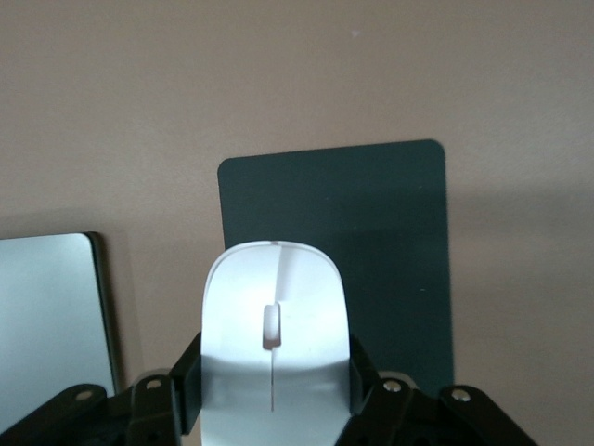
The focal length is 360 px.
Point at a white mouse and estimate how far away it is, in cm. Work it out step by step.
Location: (275, 324)
Edge pixels: (201, 343), (348, 343)
Size in pixels = 348 - 201 = 147 px
Actual size ≈ 5.2 cm
Depth = focal length · actual size / size in pixels = 360 · 5.2 / 147 = 12.7 cm
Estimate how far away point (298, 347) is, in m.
0.127
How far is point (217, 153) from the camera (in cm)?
26.7
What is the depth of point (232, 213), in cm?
26.9
